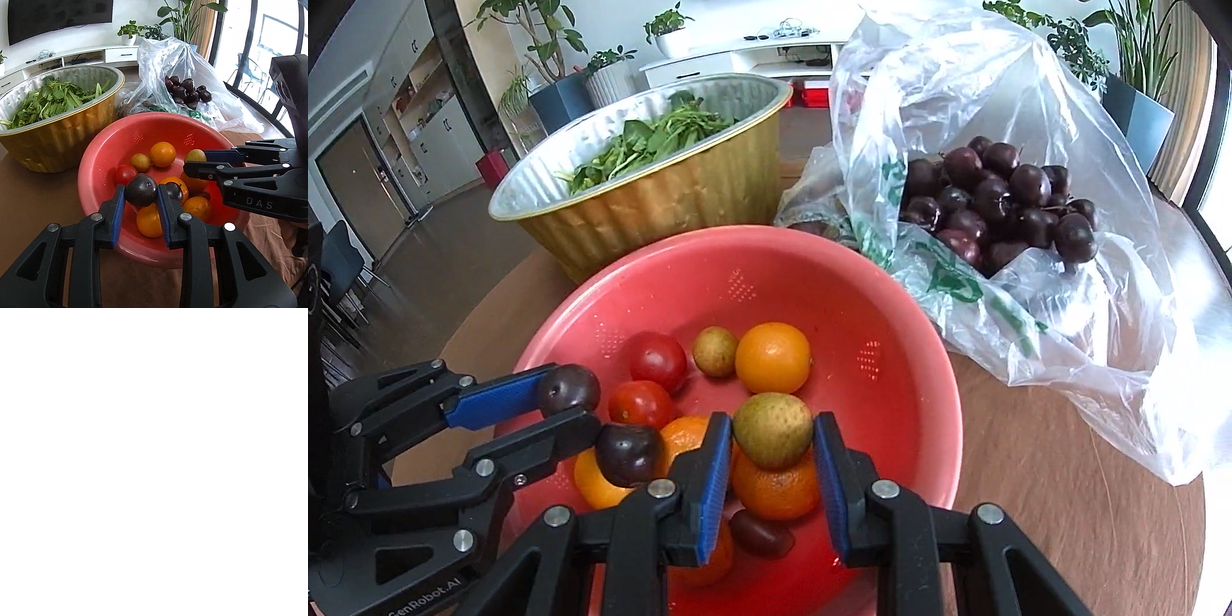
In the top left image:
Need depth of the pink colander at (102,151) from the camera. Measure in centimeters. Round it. Roughly 16 centimeters
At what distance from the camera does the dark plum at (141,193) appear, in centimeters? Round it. Roughly 11 centimeters
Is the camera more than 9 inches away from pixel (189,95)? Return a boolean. True
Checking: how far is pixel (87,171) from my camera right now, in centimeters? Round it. Roughly 13 centimeters
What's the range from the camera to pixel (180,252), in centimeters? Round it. Roughly 10 centimeters
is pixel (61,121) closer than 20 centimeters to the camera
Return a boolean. True
